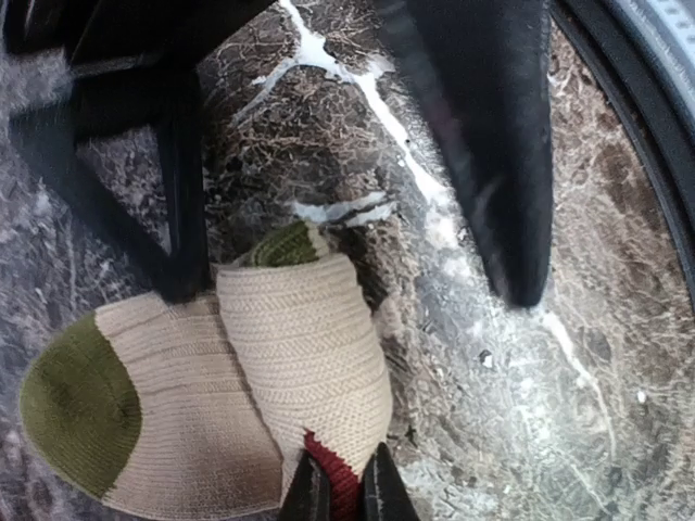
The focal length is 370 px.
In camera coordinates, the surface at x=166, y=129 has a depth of four inches.
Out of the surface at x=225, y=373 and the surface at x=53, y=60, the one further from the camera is the surface at x=53, y=60.
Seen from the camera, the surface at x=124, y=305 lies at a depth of four inches.
